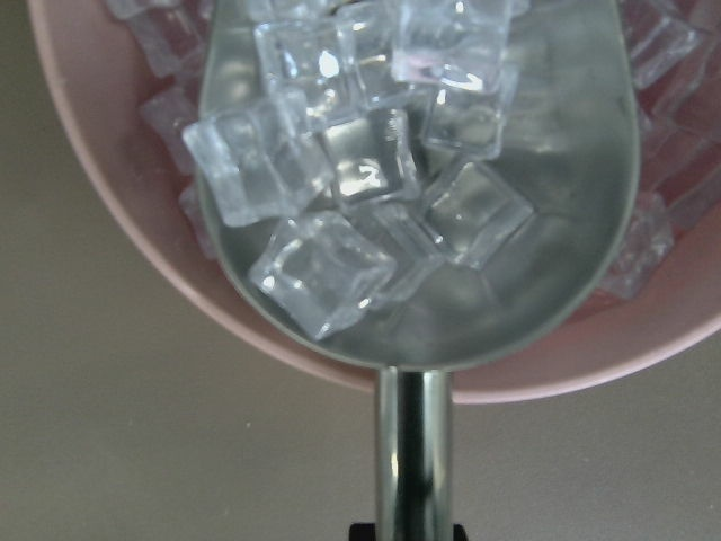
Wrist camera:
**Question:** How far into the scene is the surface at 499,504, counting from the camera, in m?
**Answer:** 0.219 m.

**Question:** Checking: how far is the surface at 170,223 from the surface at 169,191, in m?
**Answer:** 0.014 m.

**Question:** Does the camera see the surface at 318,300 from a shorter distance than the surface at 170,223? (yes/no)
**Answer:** Yes.

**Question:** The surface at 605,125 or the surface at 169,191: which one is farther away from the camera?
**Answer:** The surface at 169,191.

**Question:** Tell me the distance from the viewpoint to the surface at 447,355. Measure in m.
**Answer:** 0.119 m.

